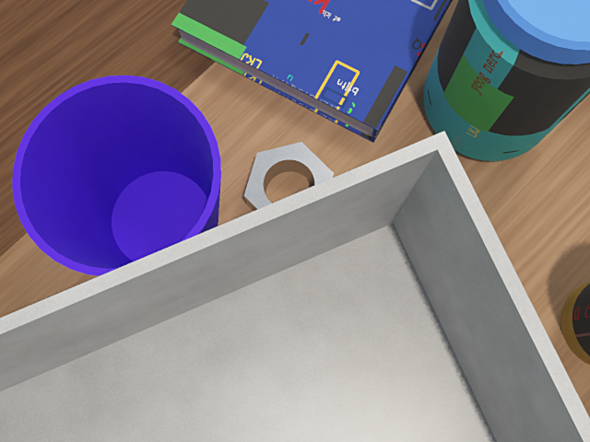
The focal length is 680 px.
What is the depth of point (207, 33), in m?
0.346
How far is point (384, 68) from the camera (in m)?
0.340
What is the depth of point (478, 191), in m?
0.347
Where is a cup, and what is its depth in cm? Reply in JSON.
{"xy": [116, 173], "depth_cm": 33.1}
